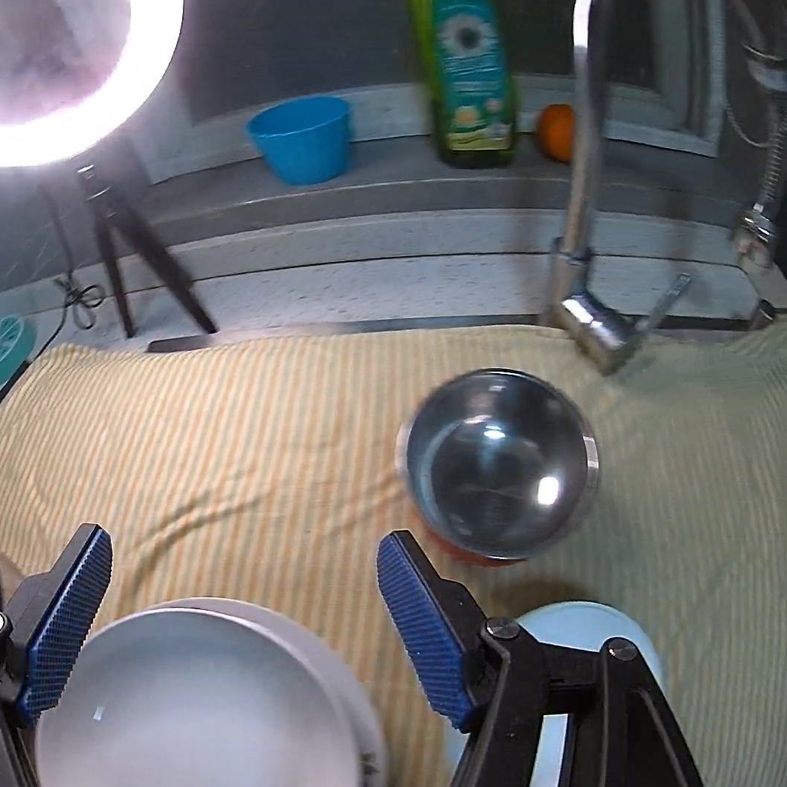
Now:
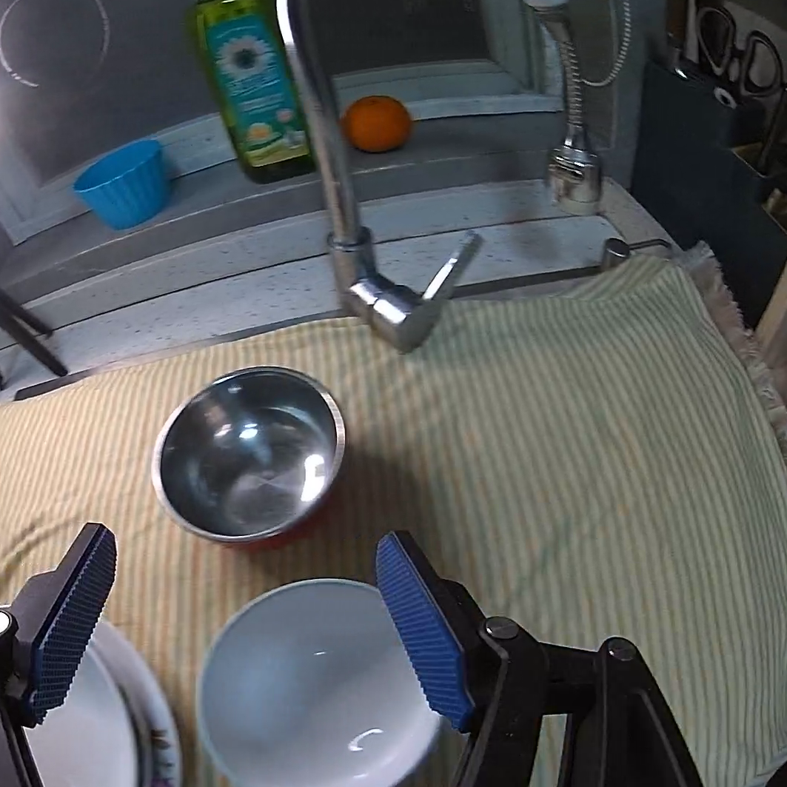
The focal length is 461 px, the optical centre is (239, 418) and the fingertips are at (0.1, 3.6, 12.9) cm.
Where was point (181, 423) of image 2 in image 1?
[428, 415]
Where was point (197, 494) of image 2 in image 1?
[426, 494]
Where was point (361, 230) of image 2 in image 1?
[587, 247]
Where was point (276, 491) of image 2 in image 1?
[499, 502]
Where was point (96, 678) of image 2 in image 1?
[306, 690]
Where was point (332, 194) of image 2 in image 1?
[577, 205]
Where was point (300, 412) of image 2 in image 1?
[540, 424]
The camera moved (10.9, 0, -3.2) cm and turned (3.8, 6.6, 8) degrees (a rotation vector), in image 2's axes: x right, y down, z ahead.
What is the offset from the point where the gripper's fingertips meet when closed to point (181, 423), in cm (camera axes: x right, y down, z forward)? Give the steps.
In image 1: (428, 415)
Lens distortion: small
With the camera's turn undone = (428, 415) rotated by (-3.8, -6.6, -8) degrees = (369, 423)
Parallax in x = 369 - 181 = 188 px
Pixels from centre = 369 - 239 = 130 px
Depth = (focal length × move right - pixels from centre × move ahead) / parallax = (461 × 10.9 - 130 × (-3.2)) / 188 = (5024.9 - (-416)) / 188 = 5440.9 / 188 = 28.9 cm
Right of the camera = (x - centre x) × depth / focal length = (181 - 239) × 28.9 / 461 = -3.6 cm
Down from the camera = (y - centre y) × depth / focal length = (423 - 418) × 28.9 / 461 = 0.3 cm
Offset = (right, down, depth) - fingertips = (-3.6, 0.3, 28.9) - (0.1, 3.6, 12.9) = (-3.7, -3.3, 16.0) cm
Would the fingertips close on that exact spot? no
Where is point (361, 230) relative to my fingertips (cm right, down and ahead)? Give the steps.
In image 1: (587, 247)
Lens distortion: too large to triangulate
Depth by eye ≈ 29.8 cm
Right of the camera ≈ 8.6 cm
Down from the camera ≈ -13.3 cm
Offset = (right, down, depth) - fingertips = (8.6, -13.3, 29.8) - (0.1, 3.6, 12.9) = (8.5, -16.9, 16.9) cm
Would the fingertips close on that exact spot? no
